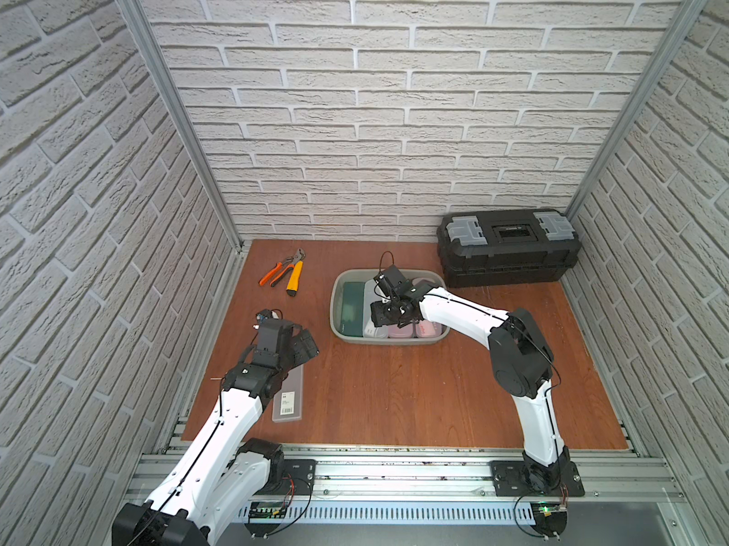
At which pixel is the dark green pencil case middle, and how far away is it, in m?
(352, 318), 1.002 m
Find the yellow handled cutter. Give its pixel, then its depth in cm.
(292, 288), 109.0 cm
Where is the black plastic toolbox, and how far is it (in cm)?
(506, 248), 99.9 cm
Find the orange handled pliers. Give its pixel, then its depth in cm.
(274, 275), 112.6 cm
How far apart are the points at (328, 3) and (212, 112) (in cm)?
41.9
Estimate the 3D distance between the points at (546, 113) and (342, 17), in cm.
57.9
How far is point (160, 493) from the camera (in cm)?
41.4
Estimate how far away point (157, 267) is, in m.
0.819
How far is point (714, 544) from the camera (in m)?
0.681
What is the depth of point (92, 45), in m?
0.626
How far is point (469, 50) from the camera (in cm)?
78.3
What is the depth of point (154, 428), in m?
0.828
